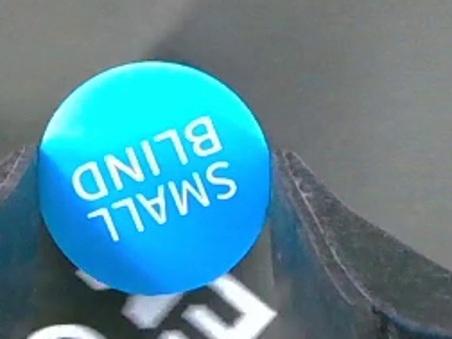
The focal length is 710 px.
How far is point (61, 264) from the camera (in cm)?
16.5
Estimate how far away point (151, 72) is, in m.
0.142
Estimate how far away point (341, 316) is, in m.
0.075
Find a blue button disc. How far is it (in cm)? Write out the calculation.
Position in the image: (153, 171)
Edge pixels: (154, 61), (154, 293)
Size in the image = 293 - 61 = 232 px
Actual size ≈ 4.8 cm
Depth = focal length × actual size / size in the image = 710 × 4.8 / 232 = 14.7 cm
